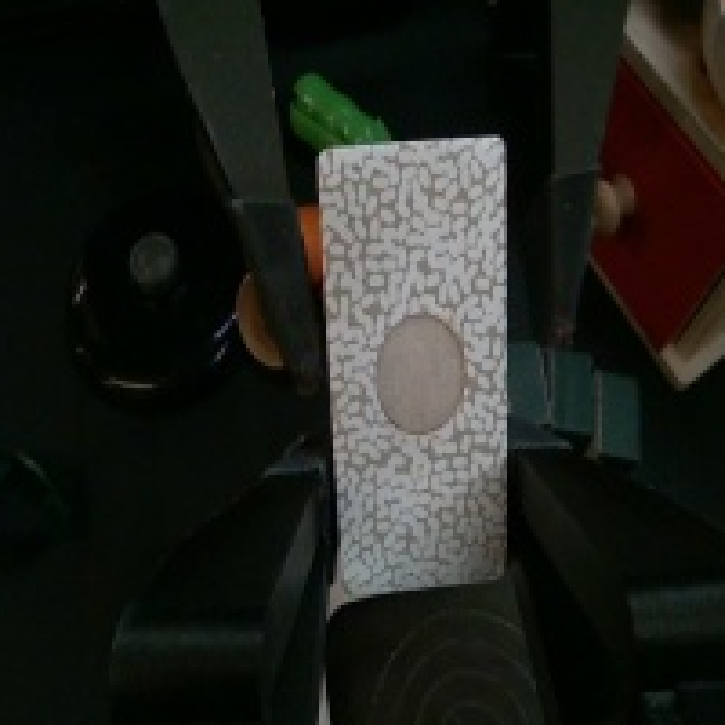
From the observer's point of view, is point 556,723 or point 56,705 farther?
point 56,705

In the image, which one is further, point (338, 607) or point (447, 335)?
point (338, 607)

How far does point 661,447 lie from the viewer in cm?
31.7

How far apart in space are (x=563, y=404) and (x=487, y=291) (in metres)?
0.193

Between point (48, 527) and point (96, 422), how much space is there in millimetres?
51

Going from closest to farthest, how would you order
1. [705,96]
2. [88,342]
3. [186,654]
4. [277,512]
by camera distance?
1. [186,654]
2. [277,512]
3. [705,96]
4. [88,342]

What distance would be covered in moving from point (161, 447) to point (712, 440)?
31.6 cm

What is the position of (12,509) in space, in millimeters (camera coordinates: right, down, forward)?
(-188, 59, 309)

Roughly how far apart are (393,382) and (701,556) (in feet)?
0.189

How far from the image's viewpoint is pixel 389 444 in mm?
115

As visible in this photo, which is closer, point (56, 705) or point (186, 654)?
point (186, 654)

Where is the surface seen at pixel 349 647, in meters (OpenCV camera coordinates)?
(-0.006, 0.095, 0.252)

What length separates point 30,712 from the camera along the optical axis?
27.3 centimetres

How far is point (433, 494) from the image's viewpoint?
11.6cm

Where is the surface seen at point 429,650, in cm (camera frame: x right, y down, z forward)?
(3.0, 9.6, 25.1)

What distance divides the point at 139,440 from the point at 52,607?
7.7 cm

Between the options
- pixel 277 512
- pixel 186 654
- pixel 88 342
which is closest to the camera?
pixel 186 654

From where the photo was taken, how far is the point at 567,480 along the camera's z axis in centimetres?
10.0

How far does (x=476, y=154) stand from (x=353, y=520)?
60 mm

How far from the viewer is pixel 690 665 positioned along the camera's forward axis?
0.068 metres

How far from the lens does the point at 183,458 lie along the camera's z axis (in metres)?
0.323

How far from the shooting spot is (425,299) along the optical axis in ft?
0.361

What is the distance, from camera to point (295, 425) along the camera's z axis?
0.330m
